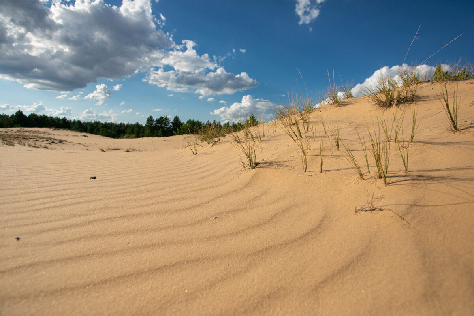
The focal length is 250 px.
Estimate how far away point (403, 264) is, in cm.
99.9
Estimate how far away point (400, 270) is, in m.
0.981
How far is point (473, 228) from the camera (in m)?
1.048
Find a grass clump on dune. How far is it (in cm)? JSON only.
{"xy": [379, 152], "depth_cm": 158.3}
